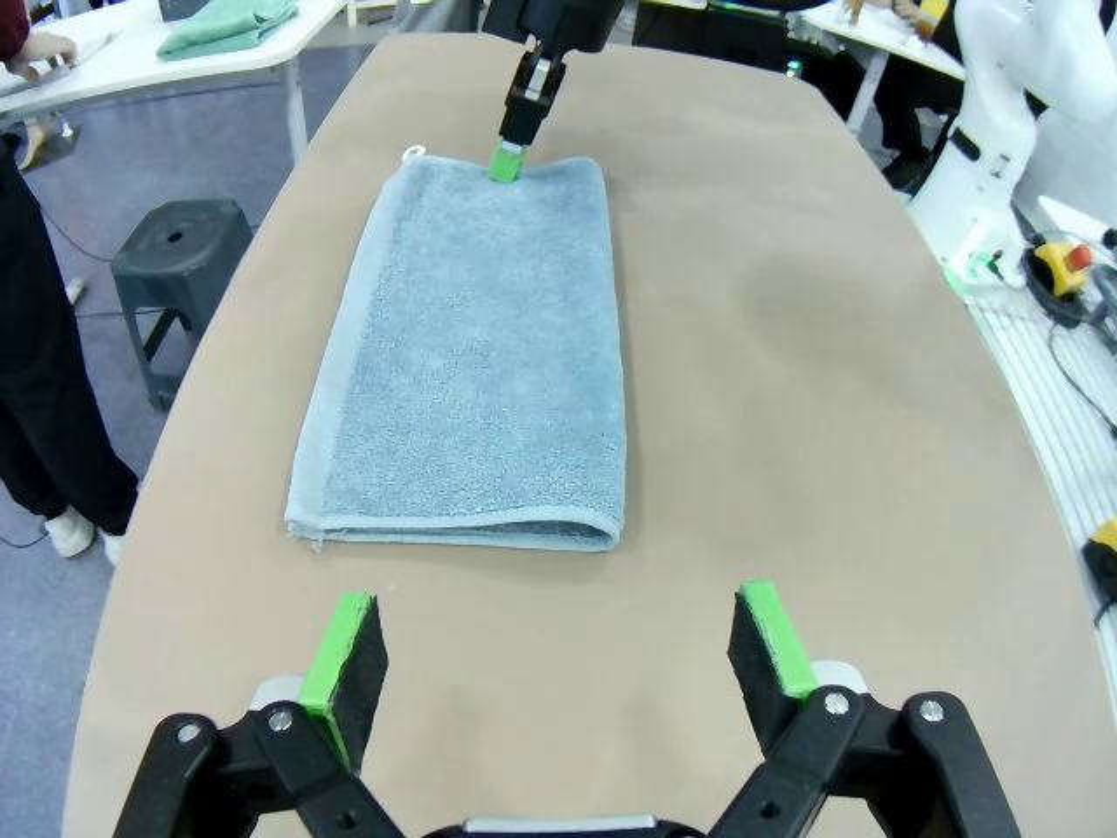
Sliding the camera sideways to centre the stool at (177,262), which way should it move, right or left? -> Left.
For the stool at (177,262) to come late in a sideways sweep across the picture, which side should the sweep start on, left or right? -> Right.
